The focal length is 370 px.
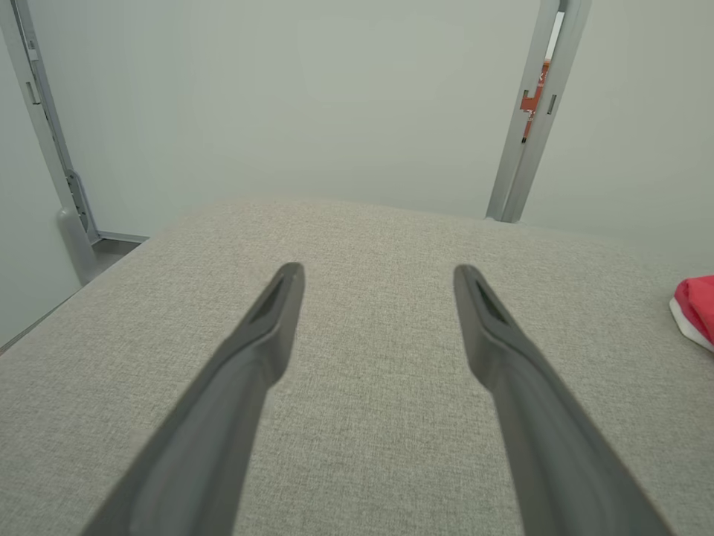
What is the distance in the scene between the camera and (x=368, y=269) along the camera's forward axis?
13.38 inches

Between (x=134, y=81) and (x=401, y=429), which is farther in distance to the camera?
(x=134, y=81)

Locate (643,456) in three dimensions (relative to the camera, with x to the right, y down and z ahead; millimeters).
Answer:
(167, 110, 203)

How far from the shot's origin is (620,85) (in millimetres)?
609

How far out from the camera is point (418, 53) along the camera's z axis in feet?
2.075

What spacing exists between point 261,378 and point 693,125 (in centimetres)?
88.7

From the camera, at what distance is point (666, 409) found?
22.7cm

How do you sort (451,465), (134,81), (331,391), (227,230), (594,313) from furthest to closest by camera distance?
(134,81) → (227,230) → (594,313) → (331,391) → (451,465)

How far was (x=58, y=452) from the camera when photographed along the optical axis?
0.197m

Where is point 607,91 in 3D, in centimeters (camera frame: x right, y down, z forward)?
(45.0, -31.8, 61.7)

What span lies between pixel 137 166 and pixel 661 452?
0.977 m

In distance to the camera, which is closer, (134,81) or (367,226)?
(367,226)

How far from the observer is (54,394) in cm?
22.6

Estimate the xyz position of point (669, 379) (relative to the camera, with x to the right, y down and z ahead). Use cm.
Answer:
(22.2, 7.9, 24.6)

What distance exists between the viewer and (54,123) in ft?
2.560

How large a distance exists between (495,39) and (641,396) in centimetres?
61.2

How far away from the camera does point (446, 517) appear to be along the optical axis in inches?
7.04

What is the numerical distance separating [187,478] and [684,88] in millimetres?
882

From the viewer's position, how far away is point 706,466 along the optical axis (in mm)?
198

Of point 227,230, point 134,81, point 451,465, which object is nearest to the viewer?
point 451,465

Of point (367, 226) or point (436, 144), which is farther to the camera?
point (436, 144)

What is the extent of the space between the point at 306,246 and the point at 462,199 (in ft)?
1.637

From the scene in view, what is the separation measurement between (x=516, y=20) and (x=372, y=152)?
33.9 cm
